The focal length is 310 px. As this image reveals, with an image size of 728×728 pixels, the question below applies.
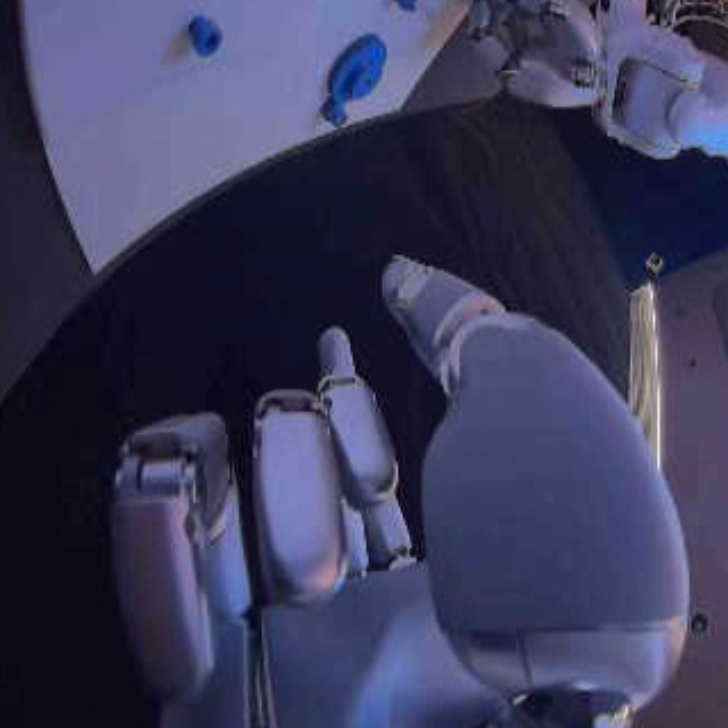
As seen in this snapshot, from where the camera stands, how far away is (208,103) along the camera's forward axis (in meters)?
0.162

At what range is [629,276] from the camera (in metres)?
1.836

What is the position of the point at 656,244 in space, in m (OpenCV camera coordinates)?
(2.268, -0.830, 1.653)

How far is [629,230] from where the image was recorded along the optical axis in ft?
5.787

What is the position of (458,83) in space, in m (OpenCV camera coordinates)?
(0.143, -0.388, 0.429)

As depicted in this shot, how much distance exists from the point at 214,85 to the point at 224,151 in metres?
0.064

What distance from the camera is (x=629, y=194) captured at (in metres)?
1.699

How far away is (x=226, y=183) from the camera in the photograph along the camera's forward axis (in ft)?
0.824

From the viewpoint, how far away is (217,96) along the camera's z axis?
0.163m

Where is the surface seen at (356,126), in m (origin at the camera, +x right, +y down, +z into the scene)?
(-0.017, -0.237, 0.346)

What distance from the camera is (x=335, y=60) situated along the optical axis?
0.702 feet

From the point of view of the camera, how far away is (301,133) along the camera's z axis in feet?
0.907

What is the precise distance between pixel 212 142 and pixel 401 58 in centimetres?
21.3

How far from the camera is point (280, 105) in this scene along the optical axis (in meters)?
0.220

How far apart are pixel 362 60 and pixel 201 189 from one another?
159mm
